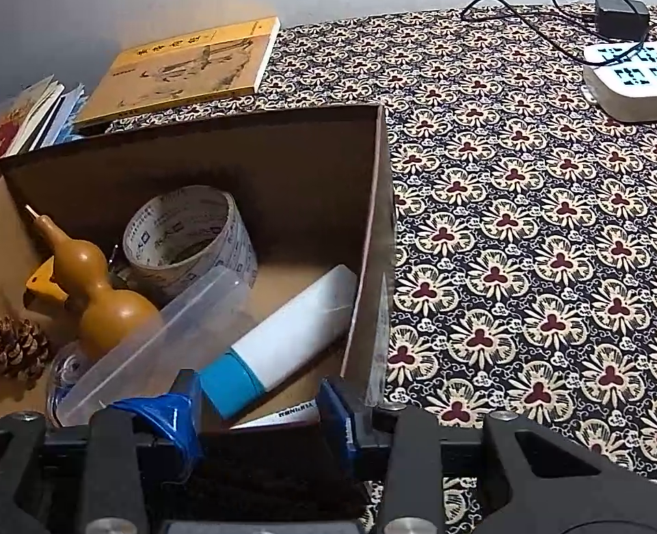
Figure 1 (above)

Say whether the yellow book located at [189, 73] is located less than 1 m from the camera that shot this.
Yep.
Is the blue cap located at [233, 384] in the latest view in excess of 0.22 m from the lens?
Yep.
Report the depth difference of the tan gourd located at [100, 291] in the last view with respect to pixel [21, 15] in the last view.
-0.300 m.
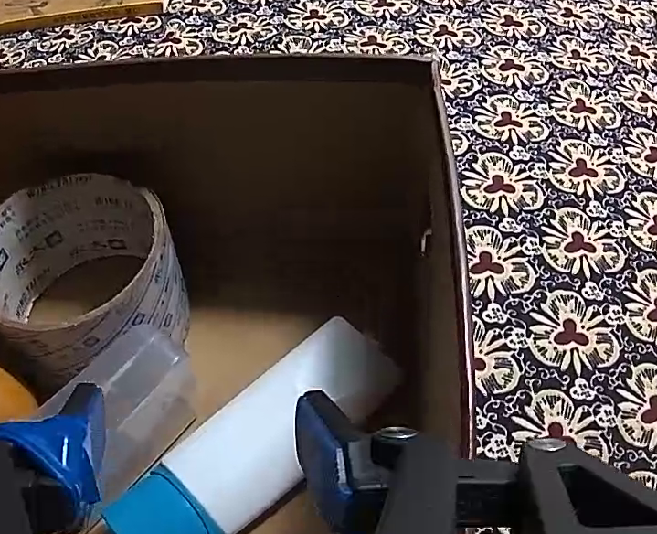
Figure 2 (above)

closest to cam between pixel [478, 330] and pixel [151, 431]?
Pixel [151, 431].
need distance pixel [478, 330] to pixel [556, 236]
0.067 m.
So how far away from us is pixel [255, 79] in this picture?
0.237 m.
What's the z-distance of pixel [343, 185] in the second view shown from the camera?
0.271 m.
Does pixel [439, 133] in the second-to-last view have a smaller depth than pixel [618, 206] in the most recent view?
Nope.
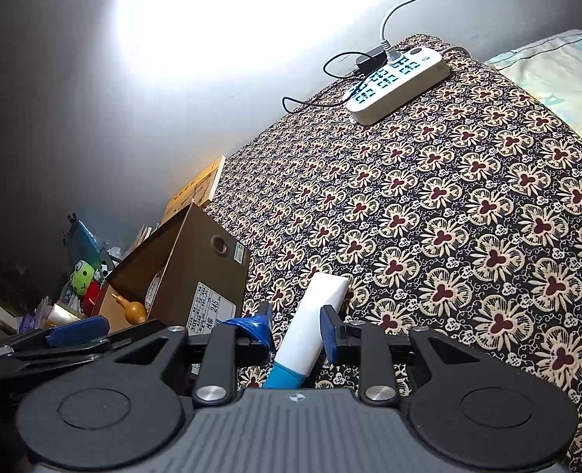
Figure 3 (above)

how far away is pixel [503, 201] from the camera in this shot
0.189 m.
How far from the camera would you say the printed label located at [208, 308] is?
0.295 m.
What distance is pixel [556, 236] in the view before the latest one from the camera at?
0.318 m.
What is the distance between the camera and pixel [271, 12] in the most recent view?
0.464 m.
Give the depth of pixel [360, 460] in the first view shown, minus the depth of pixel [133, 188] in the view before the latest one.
-0.170 m.
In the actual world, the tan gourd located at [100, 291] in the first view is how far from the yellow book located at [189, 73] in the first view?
0.367 m.
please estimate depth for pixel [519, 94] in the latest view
0.222 m.
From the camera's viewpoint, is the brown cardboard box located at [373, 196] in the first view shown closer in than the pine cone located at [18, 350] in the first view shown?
Yep.
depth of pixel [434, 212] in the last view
0.236 m.
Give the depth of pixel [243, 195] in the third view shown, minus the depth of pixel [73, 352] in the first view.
0.184 m.
